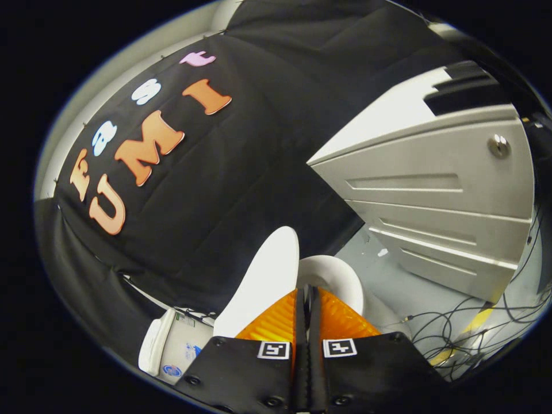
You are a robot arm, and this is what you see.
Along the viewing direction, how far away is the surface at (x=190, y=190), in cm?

Roughly 98.5 cm.

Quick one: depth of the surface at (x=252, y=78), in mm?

It's roughly 955 mm from the lens.

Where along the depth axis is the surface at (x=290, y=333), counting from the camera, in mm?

Roughly 77 mm.

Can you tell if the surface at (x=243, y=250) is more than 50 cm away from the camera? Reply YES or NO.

YES

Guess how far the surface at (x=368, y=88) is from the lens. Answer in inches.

That's 30.4 in.

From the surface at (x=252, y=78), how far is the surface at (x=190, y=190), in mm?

I get 899 mm.

